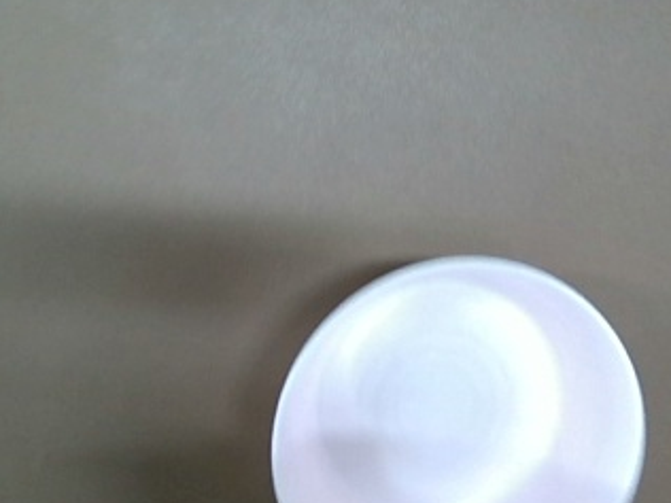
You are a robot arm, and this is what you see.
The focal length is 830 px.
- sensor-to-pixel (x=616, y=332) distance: 28.8cm
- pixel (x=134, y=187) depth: 26.7cm
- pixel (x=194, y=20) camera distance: 26.2cm
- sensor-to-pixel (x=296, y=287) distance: 27.8cm
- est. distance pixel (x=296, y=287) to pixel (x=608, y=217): 11.1cm
